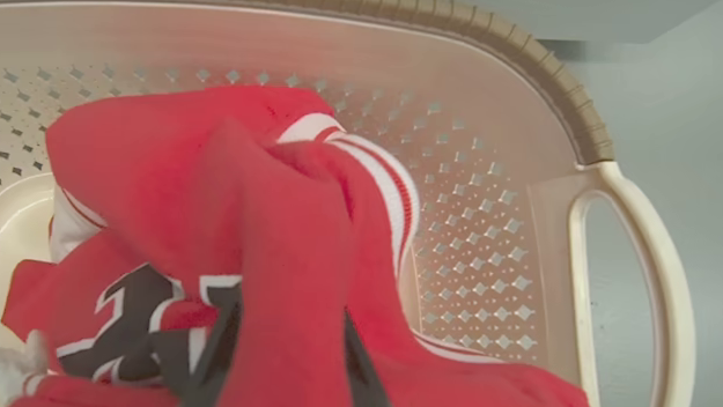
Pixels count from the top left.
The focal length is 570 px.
[request] How much farther off is pixel (441, 308) than pixel (529, 273)? Answer in a sentence.
[reply] Pixel (441, 308) is farther by 3.6 cm.
[request] Pixel (565, 272) and pixel (371, 118): which is further from the camera? Tell me briefly.
[reply] Pixel (371, 118), by depth.
[request] Between pixel (482, 200) and pixel (529, 273), how far is it? Tell me briefly.
[reply] Close to 2.8 cm.
